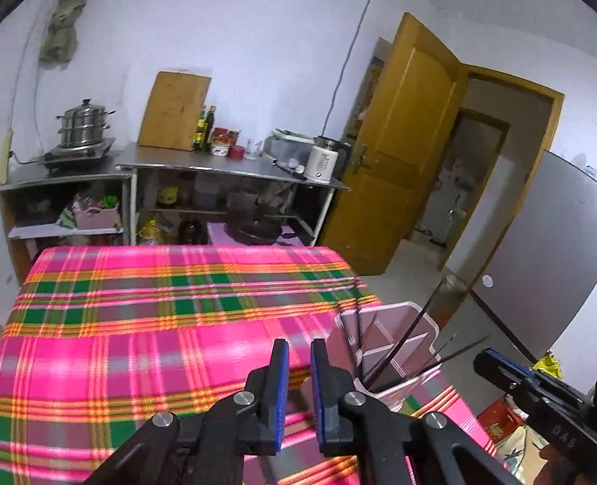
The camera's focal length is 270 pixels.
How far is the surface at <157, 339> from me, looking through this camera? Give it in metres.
0.32
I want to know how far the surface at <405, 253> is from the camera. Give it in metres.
2.95
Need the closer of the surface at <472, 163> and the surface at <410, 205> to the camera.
surface at <410, 205>
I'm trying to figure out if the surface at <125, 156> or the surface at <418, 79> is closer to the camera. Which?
surface at <125, 156>
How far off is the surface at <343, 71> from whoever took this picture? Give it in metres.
1.50
